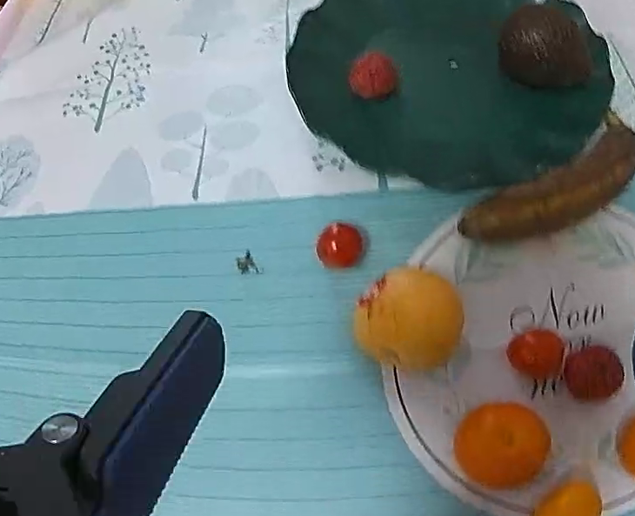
Input: What depth does the camera see the dark green plate at (426, 140) at? I need it in inches. Roughly is fine.
Output: 14
Input: How far from the camera would you say the surface at (629, 498) is? I need it in inches. Roughly is fine.
Output: 9
Input: Need depth of the tomato at (339, 244) from the camera. I need it in inches. Roughly is fine.
Output: 12
Input: is the brown banana at (552, 194) closer than 20 inches to the camera
Output: Yep
Input: Can you tell how far the avocado at (545, 46) is from the camera? I need it in inches. Roughly is fine.
Output: 12
Input: closest to cam between the small red fruit at (374, 77) and the large orange fruit at (409, 318)?
Output: large orange fruit
Input: What's the camera depth reading for the surface at (541, 264)? I need it in inches. Roughly is fine.
Output: 12
